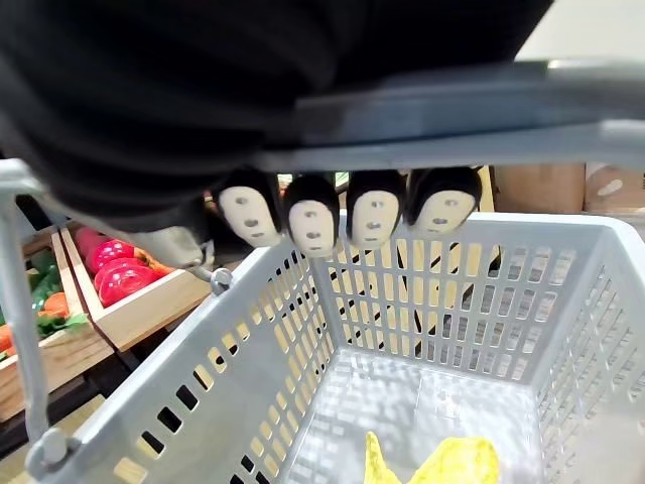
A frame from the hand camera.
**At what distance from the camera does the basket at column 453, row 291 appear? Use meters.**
about 0.289 m

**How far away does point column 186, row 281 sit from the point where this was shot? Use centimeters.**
about 44.0 cm

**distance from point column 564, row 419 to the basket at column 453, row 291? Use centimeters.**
about 12.4 cm

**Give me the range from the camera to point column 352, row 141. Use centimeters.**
about 6.5 cm

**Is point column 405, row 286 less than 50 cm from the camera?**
yes

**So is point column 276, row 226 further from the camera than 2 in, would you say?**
yes

